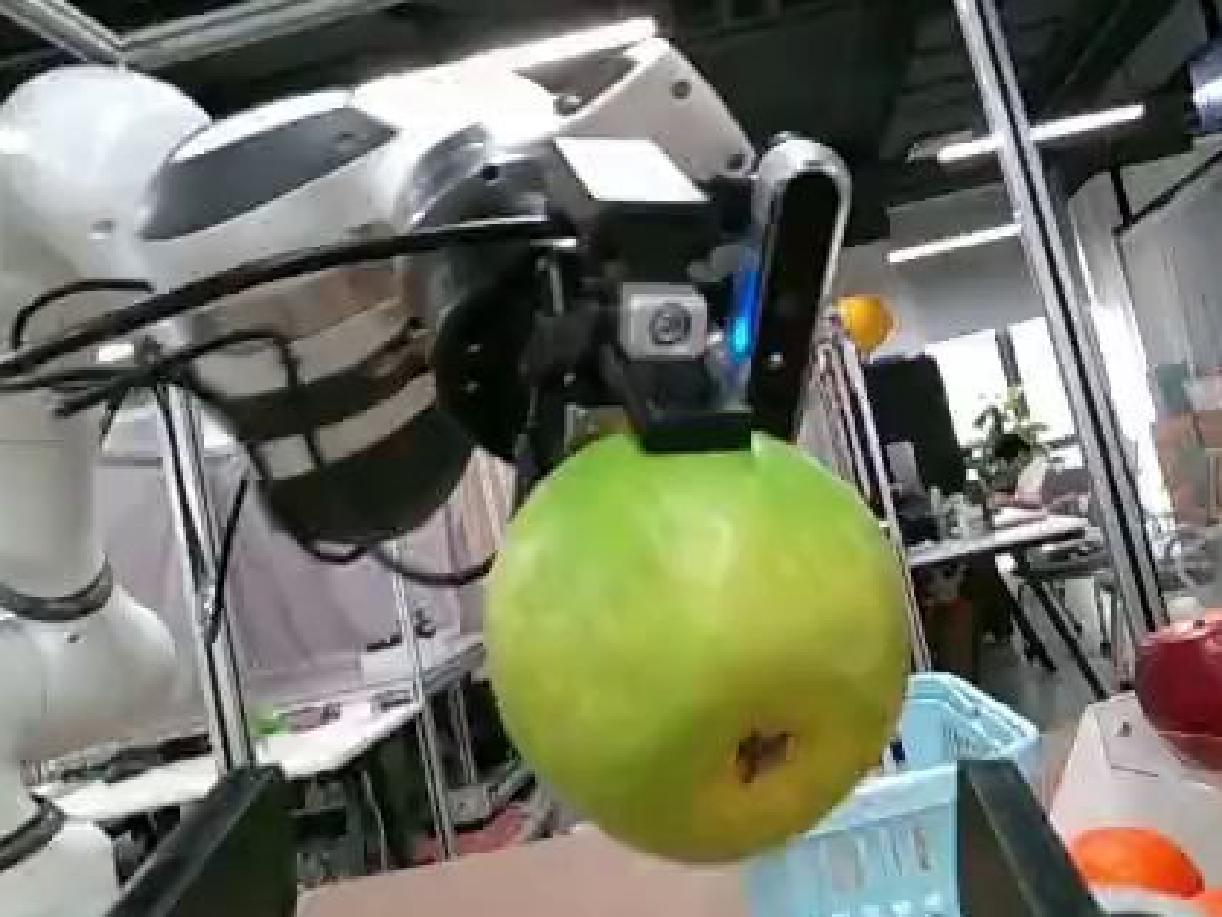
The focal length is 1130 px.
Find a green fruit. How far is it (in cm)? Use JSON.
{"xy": [696, 618], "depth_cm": 18.8}
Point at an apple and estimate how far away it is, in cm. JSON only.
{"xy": [1205, 668], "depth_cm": 54.9}
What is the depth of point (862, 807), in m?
0.683
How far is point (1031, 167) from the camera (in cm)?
140.0
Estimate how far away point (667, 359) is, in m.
0.228
